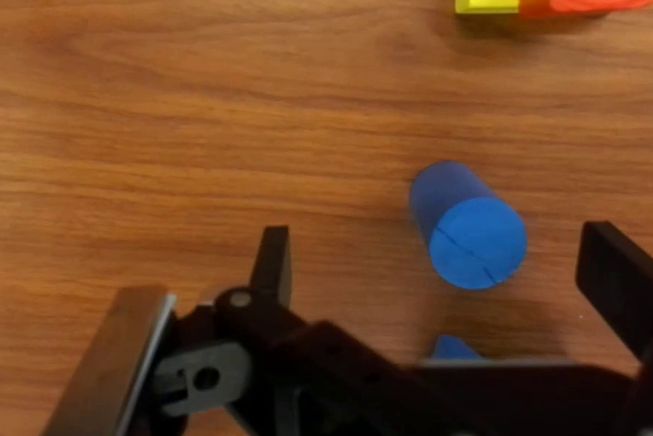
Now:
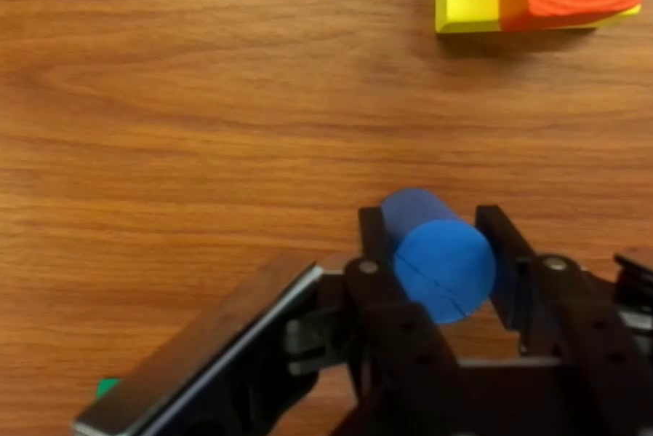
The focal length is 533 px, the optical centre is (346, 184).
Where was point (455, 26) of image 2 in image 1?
[475, 10]
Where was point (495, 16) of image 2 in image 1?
[515, 3]
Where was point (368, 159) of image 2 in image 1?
[385, 132]
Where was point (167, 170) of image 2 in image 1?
[194, 137]
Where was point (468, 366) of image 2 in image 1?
on the gripper
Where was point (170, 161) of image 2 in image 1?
[197, 128]
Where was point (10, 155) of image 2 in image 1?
[43, 119]
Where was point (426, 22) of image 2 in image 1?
[446, 2]
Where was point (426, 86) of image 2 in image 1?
[443, 64]
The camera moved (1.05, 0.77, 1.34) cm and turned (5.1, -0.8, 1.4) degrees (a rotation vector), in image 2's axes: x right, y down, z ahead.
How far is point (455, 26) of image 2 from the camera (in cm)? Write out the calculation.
Same point in image 1: (475, 10)
Lens distortion: small
Without the rotation = (475, 10) rotated by (-5.1, 0.8, -1.4) degrees = (476, 58)
Parallax in y = 58 - 26 = 32 px
Pixels from centre = 58 - 184 = -126 px
Depth = (focal length * move down - pixels from centre * move ahead) / parallax = (533 * 0.77 - (-126) * 1.34) / 32 = (410.41 - (-168.84)) / 32 = 579.25 / 32 = 18.1 cm
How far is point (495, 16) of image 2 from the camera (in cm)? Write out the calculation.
Same point in image 1: (515, 3)
Lens distortion: small
Without the rotation = (515, 3) rotated by (-5.1, 0.8, -1.4) degrees = (515, 50)
Parallax in y = 50 - 16 = 34 px
Pixels from centre = 50 - 184 = -134 px
Depth = (focal length * move down - pixels from centre * move ahead) / parallax = (533 * 0.77 - (-134) * 1.34) / 34 = (410.41 - (-179.56)) / 34 = 589.97 / 34 = 17.4 cm
